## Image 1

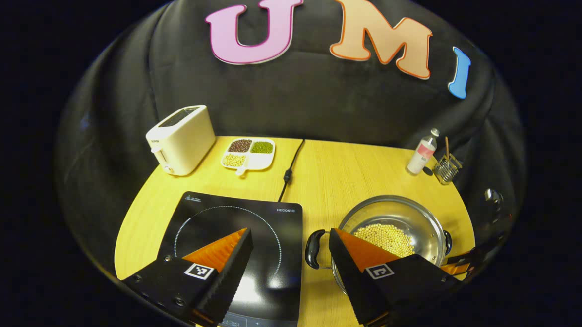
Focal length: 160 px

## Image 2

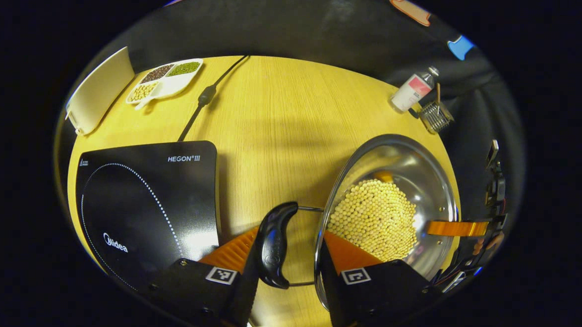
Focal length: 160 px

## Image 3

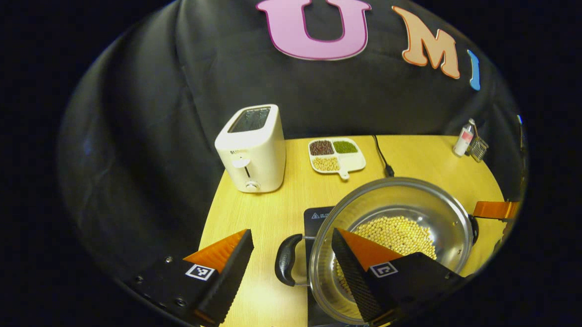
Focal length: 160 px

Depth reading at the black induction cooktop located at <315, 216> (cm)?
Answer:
25.5cm
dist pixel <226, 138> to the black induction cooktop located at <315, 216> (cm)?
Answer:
22.6cm
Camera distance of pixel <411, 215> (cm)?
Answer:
20.0cm
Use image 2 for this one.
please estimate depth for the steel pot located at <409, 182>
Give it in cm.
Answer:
20.2cm
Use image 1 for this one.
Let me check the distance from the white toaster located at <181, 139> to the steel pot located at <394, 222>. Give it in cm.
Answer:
55.7cm
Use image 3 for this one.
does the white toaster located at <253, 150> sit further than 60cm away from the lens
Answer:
No
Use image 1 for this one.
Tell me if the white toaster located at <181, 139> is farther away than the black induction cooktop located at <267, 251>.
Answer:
Yes
